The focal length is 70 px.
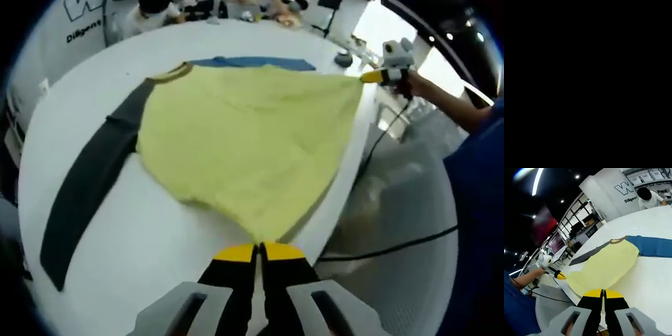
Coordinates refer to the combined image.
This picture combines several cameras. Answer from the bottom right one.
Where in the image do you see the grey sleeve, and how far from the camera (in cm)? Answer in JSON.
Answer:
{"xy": [586, 256], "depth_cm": 60.9}

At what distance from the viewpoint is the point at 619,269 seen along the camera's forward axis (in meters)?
0.272

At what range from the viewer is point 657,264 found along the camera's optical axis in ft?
0.534

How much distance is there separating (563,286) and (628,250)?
485mm

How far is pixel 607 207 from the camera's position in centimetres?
235.4

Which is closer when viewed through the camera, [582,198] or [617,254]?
[617,254]

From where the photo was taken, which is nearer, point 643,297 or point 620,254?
point 643,297

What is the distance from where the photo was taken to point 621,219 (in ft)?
2.870

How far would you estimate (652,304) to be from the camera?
9.3cm

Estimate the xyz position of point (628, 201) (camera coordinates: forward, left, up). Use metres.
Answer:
(1.835, -1.319, 1.819)

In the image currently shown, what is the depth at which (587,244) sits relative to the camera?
2.805 ft

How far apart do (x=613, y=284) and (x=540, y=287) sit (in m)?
0.406

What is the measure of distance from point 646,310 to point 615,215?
2930 millimetres

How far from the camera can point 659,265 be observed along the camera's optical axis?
15.4cm

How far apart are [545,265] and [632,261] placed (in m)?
0.432

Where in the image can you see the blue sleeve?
[667,247]

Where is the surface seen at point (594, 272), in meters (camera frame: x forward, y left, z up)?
(0.365, -0.033, -0.106)

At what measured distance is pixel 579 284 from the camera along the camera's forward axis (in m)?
0.358

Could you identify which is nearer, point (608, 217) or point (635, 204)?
point (635, 204)
